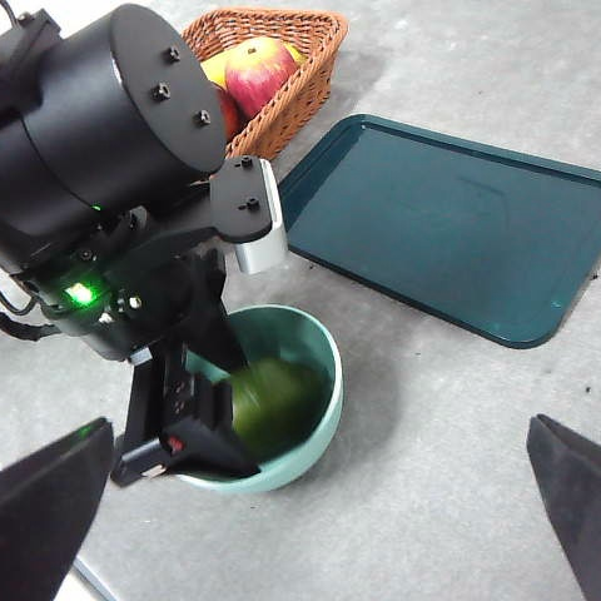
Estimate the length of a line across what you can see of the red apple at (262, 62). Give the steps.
Real span ≈ 6.6 cm
Edges: (232, 93), (282, 42)
Apparent span = √((282 - 232)² + (93 - 42)²) = 71 px
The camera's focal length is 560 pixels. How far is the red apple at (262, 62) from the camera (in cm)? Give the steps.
Distance = focal length × real span / apparent span = 560 × 6.6 / 71 = 52.1 cm
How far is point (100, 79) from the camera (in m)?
0.188
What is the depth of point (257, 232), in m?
0.230
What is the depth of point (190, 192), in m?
0.246
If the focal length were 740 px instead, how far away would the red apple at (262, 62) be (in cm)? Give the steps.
Distance = focal length × real span / apparent span = 740 × 6.6 / 71 = 68.8 cm
